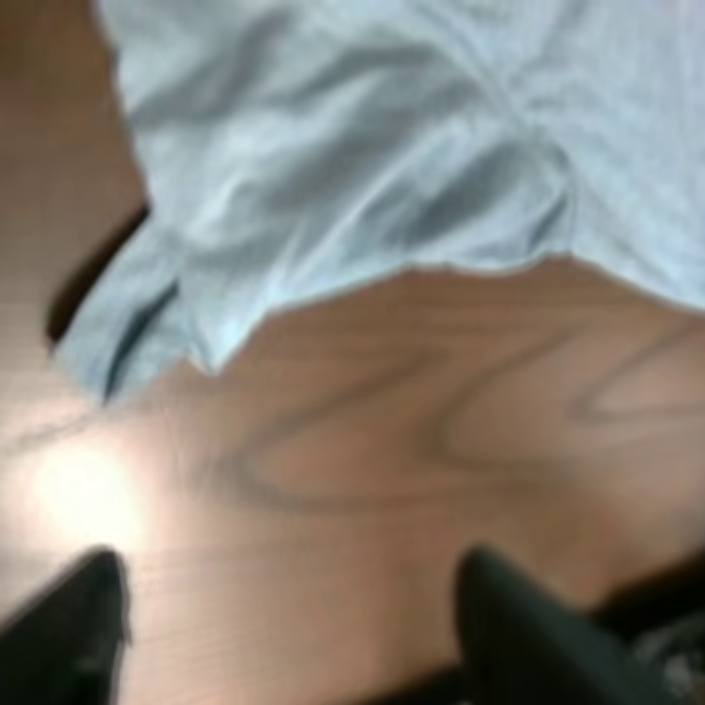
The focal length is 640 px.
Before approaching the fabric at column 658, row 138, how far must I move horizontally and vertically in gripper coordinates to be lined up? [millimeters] Right: 167 mm; up: 34 mm
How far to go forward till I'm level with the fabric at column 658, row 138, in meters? 0.230 m
